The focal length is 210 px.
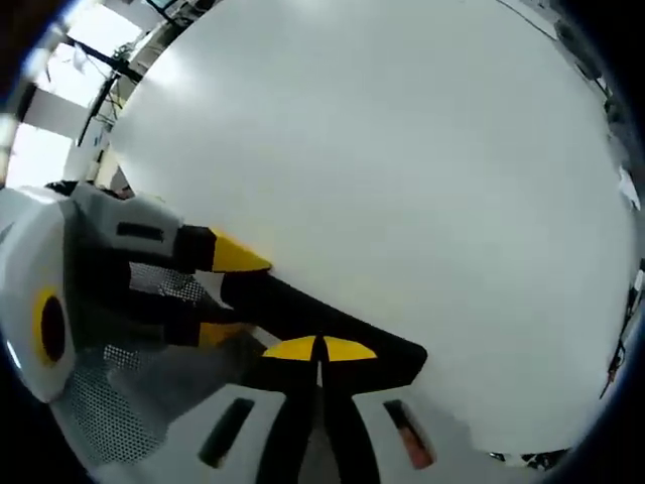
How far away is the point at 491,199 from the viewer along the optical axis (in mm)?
116

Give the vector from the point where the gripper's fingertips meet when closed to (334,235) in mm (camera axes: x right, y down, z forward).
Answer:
(-2, -61, 15)

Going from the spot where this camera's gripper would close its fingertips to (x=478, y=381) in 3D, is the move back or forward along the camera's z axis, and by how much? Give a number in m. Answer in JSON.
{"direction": "back", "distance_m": 0.021}

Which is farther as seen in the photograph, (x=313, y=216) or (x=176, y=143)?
(x=176, y=143)

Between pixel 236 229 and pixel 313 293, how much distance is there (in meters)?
0.081

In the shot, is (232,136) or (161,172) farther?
(161,172)

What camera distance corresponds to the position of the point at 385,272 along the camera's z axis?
133 millimetres

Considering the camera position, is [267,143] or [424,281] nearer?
[424,281]

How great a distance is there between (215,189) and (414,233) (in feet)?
0.554

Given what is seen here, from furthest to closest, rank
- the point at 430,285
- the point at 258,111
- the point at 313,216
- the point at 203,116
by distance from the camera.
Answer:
1. the point at 203,116
2. the point at 258,111
3. the point at 313,216
4. the point at 430,285

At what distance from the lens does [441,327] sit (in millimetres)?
120

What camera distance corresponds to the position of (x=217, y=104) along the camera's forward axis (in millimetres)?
187

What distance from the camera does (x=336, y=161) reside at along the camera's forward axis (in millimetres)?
146

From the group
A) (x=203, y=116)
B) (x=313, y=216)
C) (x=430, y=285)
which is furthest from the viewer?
(x=203, y=116)

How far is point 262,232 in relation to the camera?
0.156m

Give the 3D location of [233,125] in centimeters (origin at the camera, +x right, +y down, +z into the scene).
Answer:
(-8.7, -11.7, 17.5)

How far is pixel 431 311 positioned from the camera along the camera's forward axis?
0.123 m

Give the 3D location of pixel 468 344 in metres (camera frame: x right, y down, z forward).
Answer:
(0.106, 0.073, 0.113)

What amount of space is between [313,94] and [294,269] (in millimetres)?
151

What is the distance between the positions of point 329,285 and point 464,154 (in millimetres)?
140

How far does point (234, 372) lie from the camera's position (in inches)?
5.68

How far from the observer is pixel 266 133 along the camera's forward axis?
0.536ft

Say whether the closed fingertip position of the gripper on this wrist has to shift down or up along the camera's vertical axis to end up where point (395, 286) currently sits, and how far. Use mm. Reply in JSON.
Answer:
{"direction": "up", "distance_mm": 27}

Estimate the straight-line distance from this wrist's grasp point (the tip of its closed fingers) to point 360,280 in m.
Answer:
0.035

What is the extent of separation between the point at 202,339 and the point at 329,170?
0.473 ft

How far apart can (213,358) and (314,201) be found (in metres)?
0.159

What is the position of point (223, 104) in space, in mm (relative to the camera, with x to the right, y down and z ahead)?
(-110, -156, 184)
